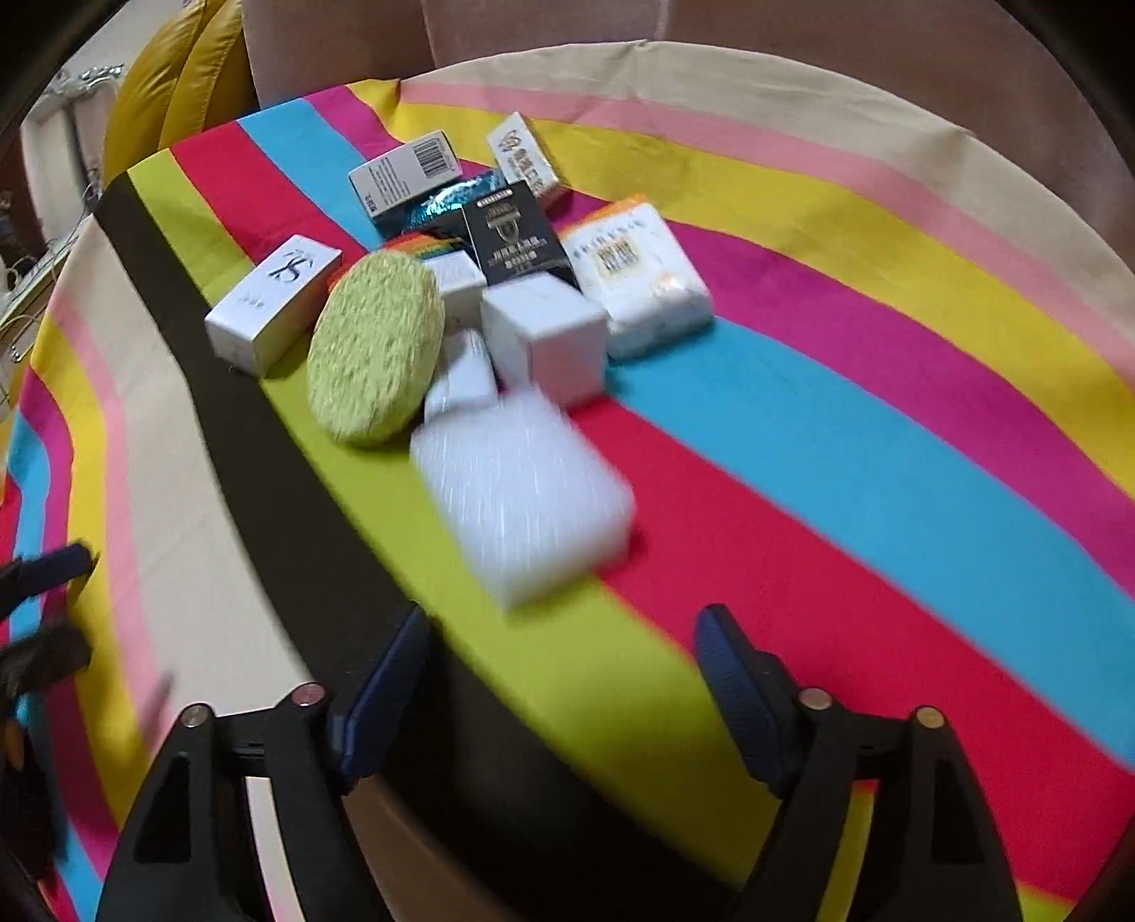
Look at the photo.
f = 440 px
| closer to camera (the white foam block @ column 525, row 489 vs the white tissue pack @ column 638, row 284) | The white foam block. |
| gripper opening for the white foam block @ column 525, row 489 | 1.9 inches. |
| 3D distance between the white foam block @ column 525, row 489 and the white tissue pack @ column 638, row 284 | 4.2 inches. |
